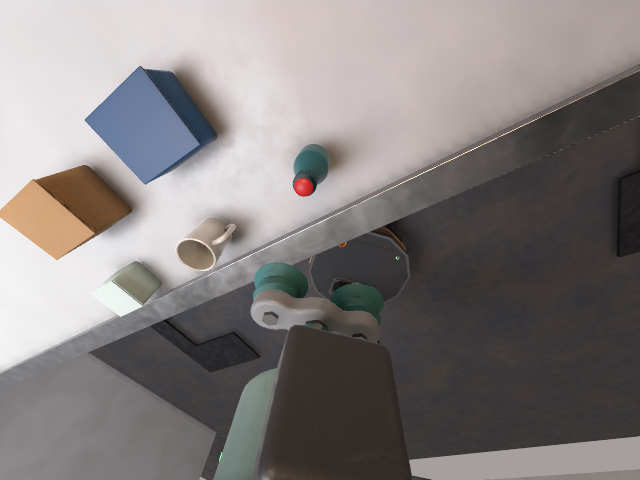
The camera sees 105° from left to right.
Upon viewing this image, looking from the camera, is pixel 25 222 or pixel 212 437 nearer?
pixel 25 222

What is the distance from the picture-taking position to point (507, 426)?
263.6 centimetres

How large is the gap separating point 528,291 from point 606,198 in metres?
0.681

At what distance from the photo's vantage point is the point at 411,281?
5.560ft

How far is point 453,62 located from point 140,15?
1.565 feet

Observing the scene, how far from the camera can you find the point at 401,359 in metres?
2.164

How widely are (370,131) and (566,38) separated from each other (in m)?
0.289

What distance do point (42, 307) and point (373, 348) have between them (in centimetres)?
113.8

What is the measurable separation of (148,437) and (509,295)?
373.5 centimetres

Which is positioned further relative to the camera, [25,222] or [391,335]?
[391,335]

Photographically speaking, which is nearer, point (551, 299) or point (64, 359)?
point (64, 359)

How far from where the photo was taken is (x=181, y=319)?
2109 mm

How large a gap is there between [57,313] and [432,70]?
1.188m

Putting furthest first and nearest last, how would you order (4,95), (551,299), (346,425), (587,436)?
(587,436) → (551,299) → (4,95) → (346,425)

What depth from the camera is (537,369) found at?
6.859ft

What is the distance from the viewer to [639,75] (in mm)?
347

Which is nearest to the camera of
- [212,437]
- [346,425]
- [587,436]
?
[346,425]

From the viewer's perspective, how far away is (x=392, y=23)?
354mm

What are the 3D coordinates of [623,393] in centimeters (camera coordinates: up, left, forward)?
(-135.4, -267.8, 217.3)

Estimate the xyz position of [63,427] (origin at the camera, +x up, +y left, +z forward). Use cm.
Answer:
(-164.7, 225.4, 216.4)

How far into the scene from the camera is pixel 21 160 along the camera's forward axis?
0.512m

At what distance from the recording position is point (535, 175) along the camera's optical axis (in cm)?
126.5

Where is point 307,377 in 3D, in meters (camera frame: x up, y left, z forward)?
(-0.034, 0.003, 0.060)
